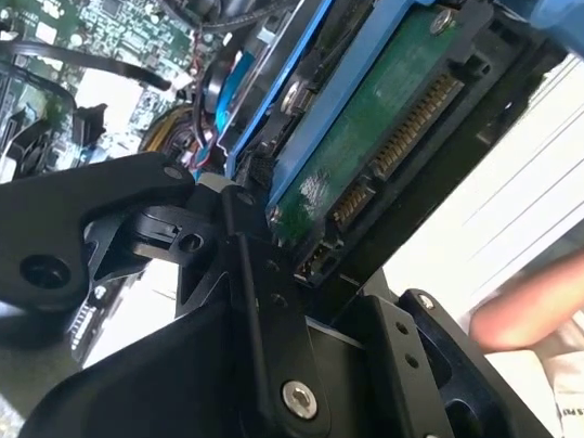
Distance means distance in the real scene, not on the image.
How far apart, point to point, are the point at (x=321, y=366) and the point at (x=581, y=362)? No need to be exact.
roughly 26 inches
how far the point at (x=480, y=260) from the point at (x=482, y=38)
No need to be exact.
roughly 17 inches
In three-dimensional space, how far apart are the point at (x=276, y=323) and the point at (x=570, y=22)? No need to be exact.
roughly 3 inches
What's the camera's distance to the point at (x=276, y=323)? No need to be exact.
roughly 3 inches
What is the distance between the camera and the point at (x=373, y=133)? No need to be exact.
roughly 4 inches
